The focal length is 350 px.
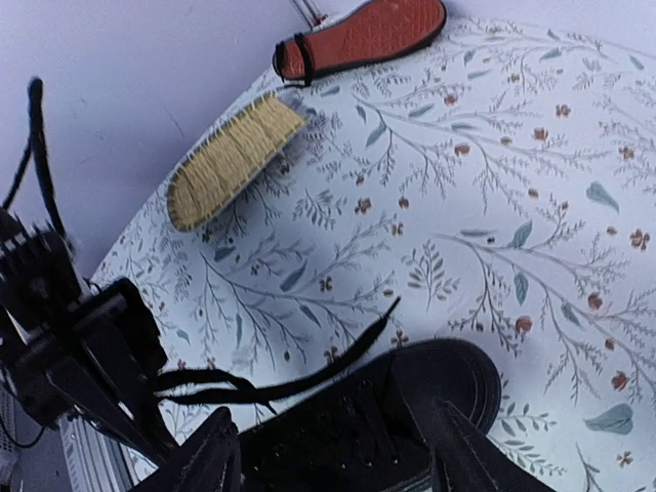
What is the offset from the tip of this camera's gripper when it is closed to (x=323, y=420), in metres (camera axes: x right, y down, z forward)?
(-0.005, 0.053, 0.098)

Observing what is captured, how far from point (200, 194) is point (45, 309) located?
348mm

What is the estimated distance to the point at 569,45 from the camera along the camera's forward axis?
284mm

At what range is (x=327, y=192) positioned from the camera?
0.35 m

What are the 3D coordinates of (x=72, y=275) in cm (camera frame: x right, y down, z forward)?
(-11.0, 1.3, 12.1)

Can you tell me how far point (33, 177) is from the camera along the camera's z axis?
46.2 centimetres

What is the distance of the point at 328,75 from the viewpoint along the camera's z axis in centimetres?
46.3

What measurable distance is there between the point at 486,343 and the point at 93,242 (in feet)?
2.30

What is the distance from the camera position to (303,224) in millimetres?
341

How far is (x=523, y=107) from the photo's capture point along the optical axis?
0.28 meters

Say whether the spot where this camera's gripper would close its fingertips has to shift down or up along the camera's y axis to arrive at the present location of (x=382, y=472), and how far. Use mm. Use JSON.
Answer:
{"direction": "down", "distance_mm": 76}

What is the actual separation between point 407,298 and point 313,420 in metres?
0.11

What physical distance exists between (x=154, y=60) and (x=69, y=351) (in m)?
0.56

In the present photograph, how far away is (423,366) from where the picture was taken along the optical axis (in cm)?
18.2

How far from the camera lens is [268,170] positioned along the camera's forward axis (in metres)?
0.42

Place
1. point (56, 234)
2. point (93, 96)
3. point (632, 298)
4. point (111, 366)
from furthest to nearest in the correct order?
point (93, 96) → point (632, 298) → point (111, 366) → point (56, 234)

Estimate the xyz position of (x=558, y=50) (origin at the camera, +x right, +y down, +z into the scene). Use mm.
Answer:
(253, -214, 289)

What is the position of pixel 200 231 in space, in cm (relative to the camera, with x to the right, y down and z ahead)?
(-16.5, -1.7, 42.6)

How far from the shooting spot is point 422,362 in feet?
0.60

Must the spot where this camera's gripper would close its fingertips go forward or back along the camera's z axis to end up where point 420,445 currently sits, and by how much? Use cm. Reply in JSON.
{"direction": "forward", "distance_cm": 6.8}

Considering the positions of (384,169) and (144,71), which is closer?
(384,169)

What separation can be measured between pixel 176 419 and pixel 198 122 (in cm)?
53.8

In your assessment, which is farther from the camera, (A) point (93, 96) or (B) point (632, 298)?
(A) point (93, 96)

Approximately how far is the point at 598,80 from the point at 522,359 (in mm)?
282

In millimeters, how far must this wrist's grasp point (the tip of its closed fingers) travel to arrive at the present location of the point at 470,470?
43

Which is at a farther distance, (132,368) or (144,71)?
(144,71)

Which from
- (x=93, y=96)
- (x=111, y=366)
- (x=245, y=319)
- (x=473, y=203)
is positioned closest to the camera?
(x=111, y=366)
